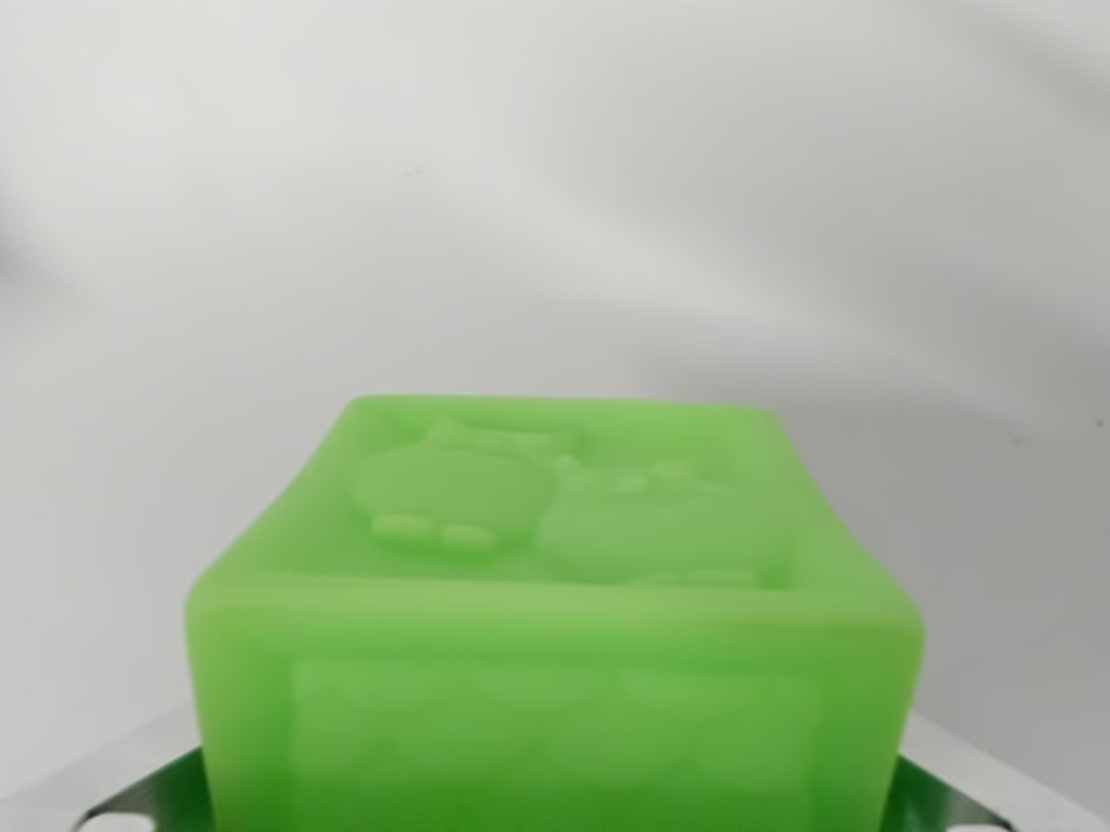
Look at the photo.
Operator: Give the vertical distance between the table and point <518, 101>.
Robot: about 0.0 cm
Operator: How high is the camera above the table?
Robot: about 19.0 cm
